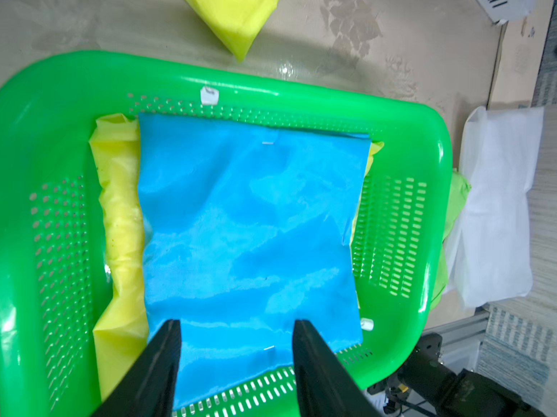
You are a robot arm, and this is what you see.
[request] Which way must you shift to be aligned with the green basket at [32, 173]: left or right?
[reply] left
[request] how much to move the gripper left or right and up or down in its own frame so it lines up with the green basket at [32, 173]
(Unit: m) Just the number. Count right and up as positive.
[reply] -0.109, 0.041
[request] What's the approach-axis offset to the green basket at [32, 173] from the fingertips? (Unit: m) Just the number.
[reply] 0.055
